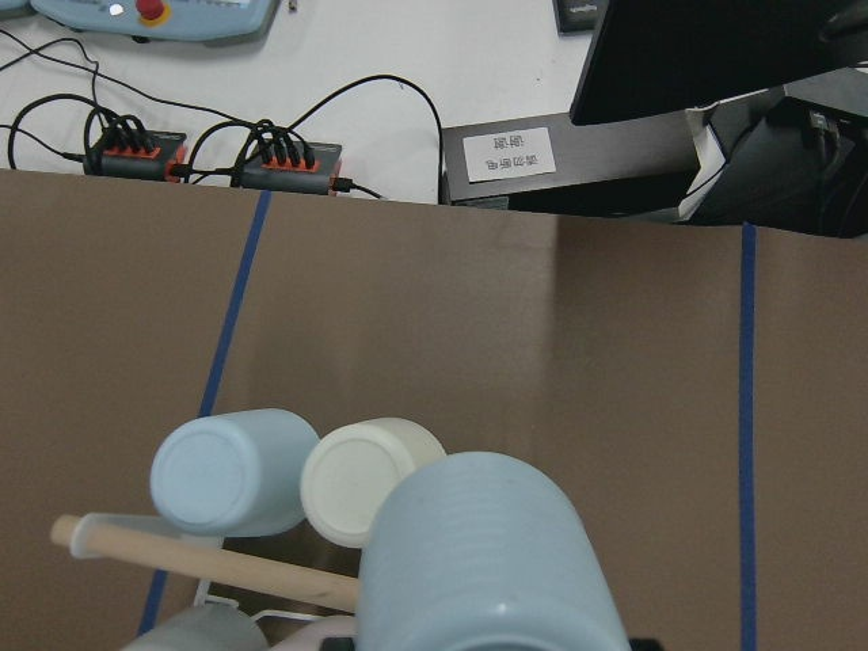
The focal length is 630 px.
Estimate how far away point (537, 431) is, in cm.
45.9
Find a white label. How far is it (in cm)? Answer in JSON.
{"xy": [510, 155], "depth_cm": 58.1}
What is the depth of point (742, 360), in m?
0.467
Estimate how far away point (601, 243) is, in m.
0.506
